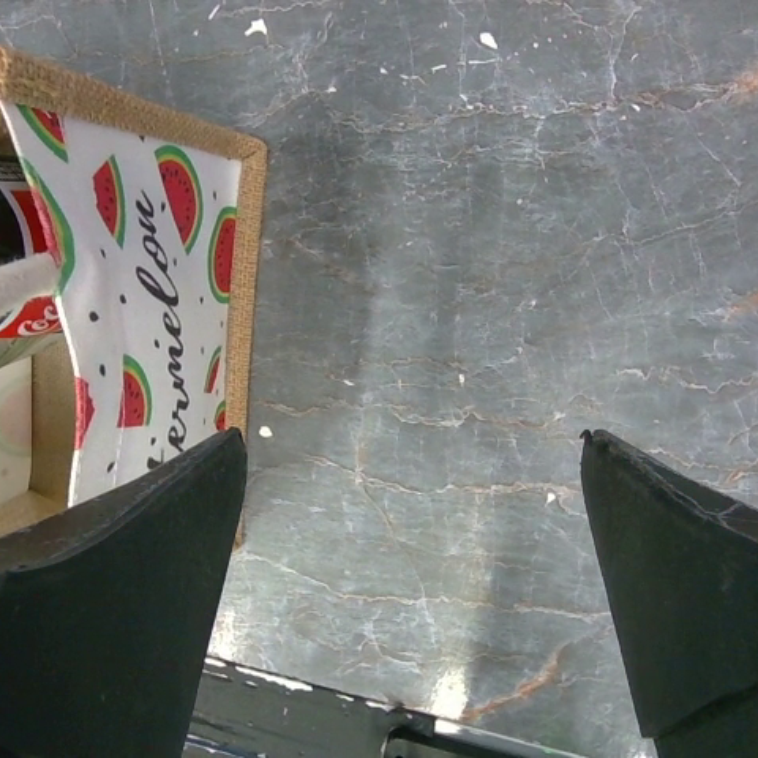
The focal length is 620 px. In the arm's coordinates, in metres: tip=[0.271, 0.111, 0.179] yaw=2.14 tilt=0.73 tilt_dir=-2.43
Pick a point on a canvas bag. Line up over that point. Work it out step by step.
Canvas bag: pixel (150, 190)
Where the gripper would land: (453, 357)
Error right in the image ≈ -0.110 m
Error up in the image ≈ 0.074 m
Image right, in the arm's axes = (cos(yaw), sin(yaw)) = (cos(2.14), sin(2.14)) = (-0.539, 0.842)
Image up, in the arm's axes = (-sin(yaw), cos(yaw)) = (-0.842, -0.539)
Move = error right * image right + error up * image up = -0.110 * (-0.539, 0.842) + 0.074 * (-0.842, -0.539) = (-0.003, -0.133) m
Target = tip + move = (0.271, 0.111) + (-0.003, -0.133) = (0.268, -0.022) m
Distance to move = sqrt((-0.003)^2 + (-0.133)^2) = 0.133 m
Lined up already (within 0.02 m)? 0.133 >= 0.02, so no
